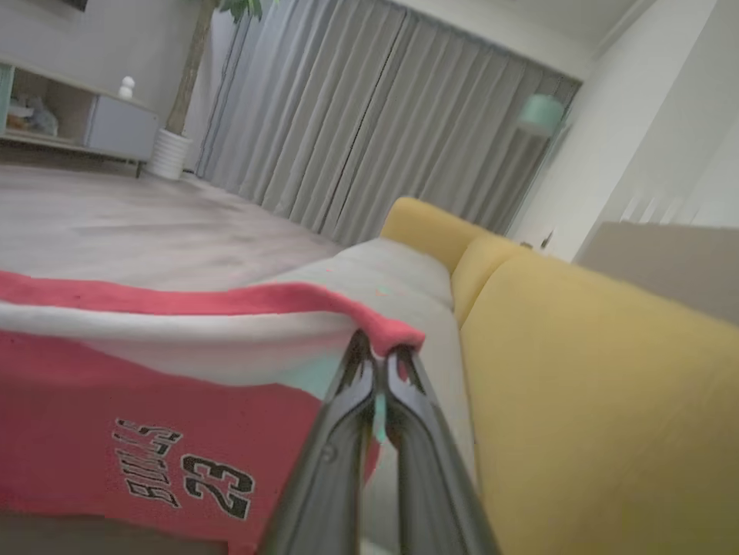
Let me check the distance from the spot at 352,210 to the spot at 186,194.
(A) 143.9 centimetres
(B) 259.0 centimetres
(A) 143.9 centimetres
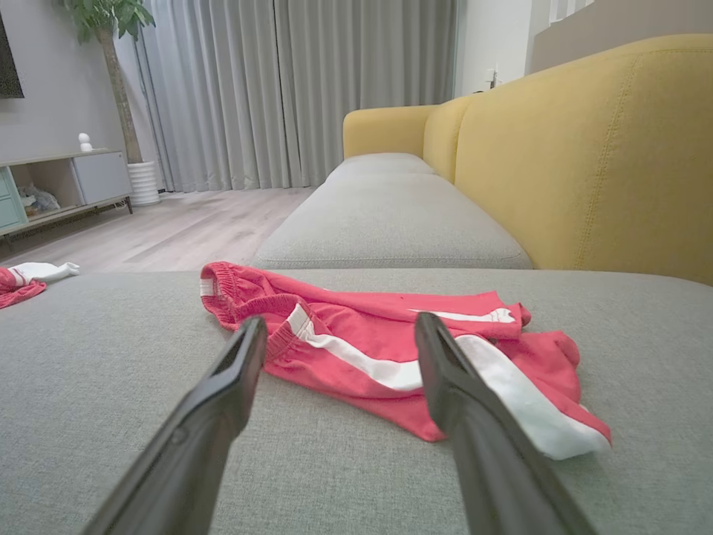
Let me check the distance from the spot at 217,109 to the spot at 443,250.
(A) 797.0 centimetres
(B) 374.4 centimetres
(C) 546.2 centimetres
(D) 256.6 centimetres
(B) 374.4 centimetres
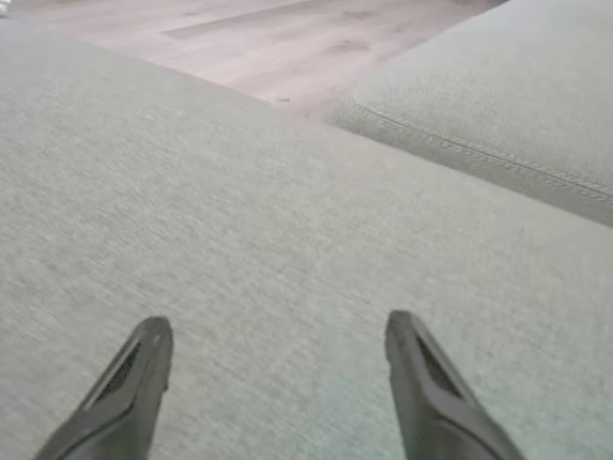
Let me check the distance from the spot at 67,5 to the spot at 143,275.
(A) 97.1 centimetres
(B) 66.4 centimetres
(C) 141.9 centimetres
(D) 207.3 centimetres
(D) 207.3 centimetres
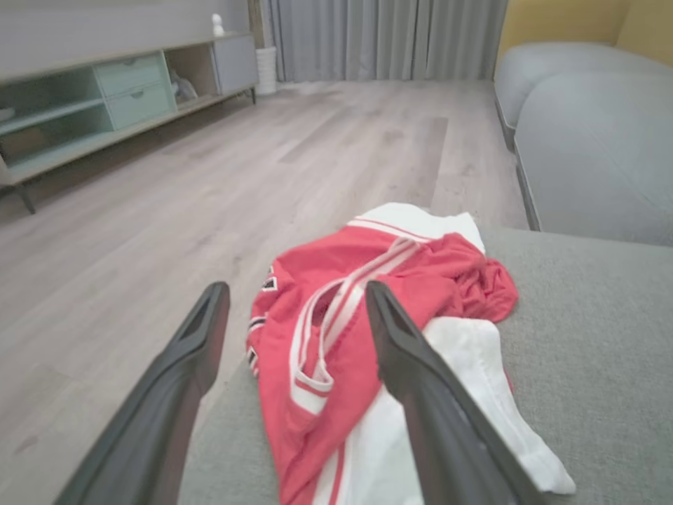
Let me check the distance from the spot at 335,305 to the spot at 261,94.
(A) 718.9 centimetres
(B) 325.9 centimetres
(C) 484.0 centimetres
(B) 325.9 centimetres
